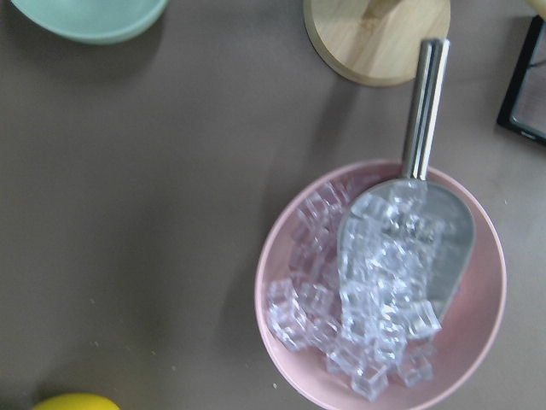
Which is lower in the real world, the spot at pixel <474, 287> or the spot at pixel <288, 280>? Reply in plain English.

The spot at pixel <288, 280> is lower.

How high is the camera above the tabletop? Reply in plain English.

It's 0.378 metres up.

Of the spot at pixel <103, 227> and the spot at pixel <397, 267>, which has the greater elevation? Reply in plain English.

The spot at pixel <397, 267> is higher.

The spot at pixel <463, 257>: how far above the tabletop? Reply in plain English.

Its height is 0.102 metres.

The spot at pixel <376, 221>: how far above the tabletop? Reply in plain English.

It's 0.088 metres up.

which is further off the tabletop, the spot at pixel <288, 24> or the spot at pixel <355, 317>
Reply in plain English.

The spot at pixel <355, 317> is higher.

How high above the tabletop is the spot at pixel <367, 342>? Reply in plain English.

It's 0.084 metres up.

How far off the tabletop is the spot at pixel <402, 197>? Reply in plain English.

It's 0.091 metres up.

